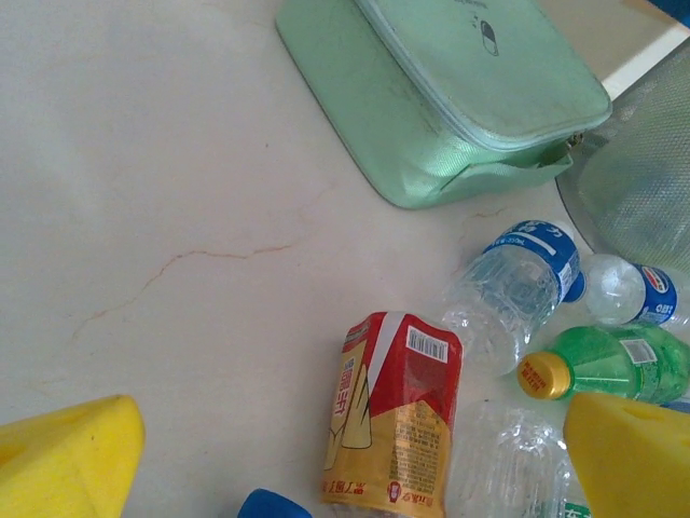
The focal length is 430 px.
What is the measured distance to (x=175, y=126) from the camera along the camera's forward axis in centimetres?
26.8

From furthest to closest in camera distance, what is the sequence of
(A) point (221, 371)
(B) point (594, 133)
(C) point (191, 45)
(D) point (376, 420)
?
1. (B) point (594, 133)
2. (C) point (191, 45)
3. (A) point (221, 371)
4. (D) point (376, 420)

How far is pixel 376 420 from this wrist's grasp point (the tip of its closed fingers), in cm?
10.1

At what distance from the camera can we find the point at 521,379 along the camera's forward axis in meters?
0.28

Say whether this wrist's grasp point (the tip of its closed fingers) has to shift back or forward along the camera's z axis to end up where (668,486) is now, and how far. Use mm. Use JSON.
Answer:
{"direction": "back", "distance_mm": 28}

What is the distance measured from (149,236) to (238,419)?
10.7 centimetres

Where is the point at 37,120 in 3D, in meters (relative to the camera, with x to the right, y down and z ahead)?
(-0.167, -0.075, 0.228)

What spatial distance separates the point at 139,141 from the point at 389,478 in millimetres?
227

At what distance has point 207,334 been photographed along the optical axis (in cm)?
21.9

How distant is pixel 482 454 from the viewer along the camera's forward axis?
0.697 feet

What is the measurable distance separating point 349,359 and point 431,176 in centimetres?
14.7

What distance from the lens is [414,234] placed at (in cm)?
32.5

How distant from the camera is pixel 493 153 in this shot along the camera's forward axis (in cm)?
28.7

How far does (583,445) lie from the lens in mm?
87

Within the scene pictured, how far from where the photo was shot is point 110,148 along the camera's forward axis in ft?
0.79

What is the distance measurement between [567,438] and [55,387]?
0.637 feet

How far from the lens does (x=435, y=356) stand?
208 millimetres

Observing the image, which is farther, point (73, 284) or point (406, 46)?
point (406, 46)

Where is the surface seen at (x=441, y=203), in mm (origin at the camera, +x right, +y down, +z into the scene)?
(78, -44, 343)

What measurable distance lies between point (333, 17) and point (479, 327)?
23.4 cm

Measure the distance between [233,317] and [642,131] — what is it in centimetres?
40.1

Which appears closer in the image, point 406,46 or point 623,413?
point 623,413

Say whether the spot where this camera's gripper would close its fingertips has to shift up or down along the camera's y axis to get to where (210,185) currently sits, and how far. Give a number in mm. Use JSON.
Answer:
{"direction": "up", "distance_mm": 80}

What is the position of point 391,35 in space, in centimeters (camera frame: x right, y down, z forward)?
(3.0, -14.3, 27.0)

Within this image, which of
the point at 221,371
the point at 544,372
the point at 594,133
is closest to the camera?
the point at 221,371

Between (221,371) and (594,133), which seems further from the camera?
(594,133)

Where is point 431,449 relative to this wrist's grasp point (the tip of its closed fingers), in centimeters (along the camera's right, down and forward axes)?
(3.6, 4.9, 9.1)
